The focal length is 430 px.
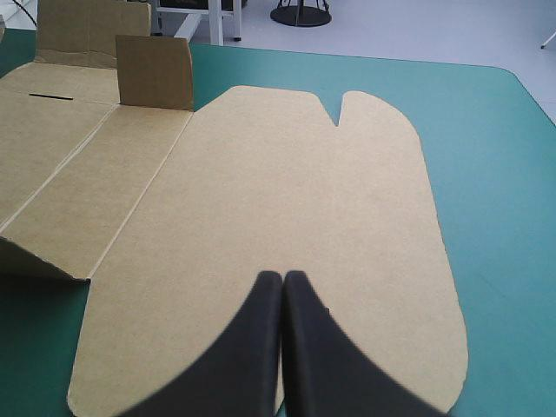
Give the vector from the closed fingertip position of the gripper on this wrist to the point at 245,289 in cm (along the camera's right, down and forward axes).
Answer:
(-2.6, 4.6, 20.7)

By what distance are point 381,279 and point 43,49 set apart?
0.56 m

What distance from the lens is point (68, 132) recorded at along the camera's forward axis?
1.582ft

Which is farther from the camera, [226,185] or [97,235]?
[226,185]

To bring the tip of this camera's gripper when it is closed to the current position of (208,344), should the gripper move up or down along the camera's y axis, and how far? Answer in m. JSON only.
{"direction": "down", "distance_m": 0.074}

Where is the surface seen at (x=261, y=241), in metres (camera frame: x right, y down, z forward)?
(-0.014, 0.046, 0.371)

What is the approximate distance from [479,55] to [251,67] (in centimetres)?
271.3

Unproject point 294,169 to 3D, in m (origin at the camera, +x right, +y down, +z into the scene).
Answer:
(0.018, -0.020, 0.456)

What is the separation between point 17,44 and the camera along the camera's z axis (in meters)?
0.66

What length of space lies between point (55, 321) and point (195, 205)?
14.9 cm

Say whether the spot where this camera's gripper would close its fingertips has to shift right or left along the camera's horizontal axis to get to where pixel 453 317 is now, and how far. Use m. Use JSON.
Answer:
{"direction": "right", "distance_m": 0.130}

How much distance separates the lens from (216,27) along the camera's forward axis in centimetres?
217.4

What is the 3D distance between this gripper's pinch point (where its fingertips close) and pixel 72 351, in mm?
222

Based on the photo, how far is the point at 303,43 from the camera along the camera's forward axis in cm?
289.0

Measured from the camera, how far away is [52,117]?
0.51 metres

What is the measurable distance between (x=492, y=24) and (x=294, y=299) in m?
3.92

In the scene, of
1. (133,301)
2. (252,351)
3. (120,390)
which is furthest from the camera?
(133,301)

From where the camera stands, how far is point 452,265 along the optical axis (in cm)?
36.5

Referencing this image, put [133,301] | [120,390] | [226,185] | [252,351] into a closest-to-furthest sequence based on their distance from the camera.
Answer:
[252,351], [120,390], [133,301], [226,185]

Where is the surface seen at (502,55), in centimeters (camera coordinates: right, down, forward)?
(151.2, -89.3, 290.5)

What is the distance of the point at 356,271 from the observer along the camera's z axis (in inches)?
13.86

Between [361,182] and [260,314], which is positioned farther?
[361,182]

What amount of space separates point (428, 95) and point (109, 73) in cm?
45.2

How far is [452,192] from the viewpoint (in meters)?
0.44

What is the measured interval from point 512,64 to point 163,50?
9.498 feet

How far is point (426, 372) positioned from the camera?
0.29m

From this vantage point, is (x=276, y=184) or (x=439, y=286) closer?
(x=439, y=286)
